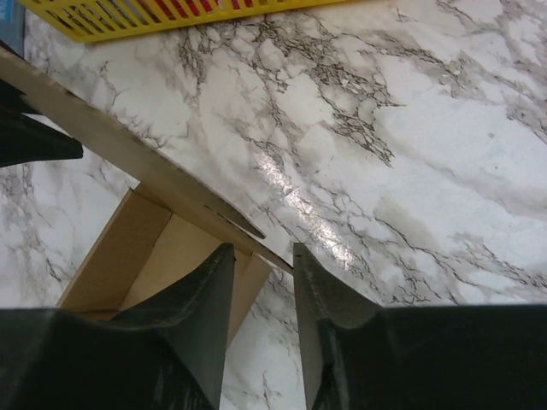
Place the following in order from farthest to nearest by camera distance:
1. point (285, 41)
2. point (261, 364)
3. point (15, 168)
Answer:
point (15, 168)
point (285, 41)
point (261, 364)

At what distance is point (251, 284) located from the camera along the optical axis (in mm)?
252

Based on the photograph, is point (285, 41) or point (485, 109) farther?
point (285, 41)

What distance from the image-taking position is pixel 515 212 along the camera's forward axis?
0.805ft

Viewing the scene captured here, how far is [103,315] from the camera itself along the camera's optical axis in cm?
27.1

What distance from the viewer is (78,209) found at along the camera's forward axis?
33.7 cm

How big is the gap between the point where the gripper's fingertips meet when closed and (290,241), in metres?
0.130

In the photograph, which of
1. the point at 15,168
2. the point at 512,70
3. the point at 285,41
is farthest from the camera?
the point at 15,168

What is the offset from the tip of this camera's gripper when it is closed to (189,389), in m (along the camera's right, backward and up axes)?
(-0.013, 0.077, -0.020)

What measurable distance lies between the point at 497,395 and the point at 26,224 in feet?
1.390

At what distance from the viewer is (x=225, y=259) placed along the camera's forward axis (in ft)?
0.407

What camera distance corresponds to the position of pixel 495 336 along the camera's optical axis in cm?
3.2

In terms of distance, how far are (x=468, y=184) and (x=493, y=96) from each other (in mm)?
80

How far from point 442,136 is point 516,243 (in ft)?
0.322

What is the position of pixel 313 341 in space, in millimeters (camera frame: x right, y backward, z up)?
(7, -67, -27)

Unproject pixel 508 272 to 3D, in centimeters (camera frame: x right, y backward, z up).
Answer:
(16.5, -23.6, -4.6)

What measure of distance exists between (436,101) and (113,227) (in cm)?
28.1

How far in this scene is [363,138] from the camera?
289 mm

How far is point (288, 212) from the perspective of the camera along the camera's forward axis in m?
0.285

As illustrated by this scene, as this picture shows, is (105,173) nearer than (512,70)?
No

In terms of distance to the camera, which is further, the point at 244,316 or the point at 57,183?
the point at 57,183

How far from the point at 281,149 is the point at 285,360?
176 mm

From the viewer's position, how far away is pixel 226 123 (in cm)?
32.5

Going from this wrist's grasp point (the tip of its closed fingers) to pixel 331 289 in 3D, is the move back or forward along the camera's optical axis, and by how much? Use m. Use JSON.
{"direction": "back", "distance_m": 0.057}

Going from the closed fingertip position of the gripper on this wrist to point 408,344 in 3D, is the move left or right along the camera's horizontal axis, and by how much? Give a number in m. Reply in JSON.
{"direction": "right", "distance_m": 0.019}

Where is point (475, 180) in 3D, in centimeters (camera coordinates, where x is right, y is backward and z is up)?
(15.5, -25.8, 2.0)

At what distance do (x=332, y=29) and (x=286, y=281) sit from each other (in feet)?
0.811
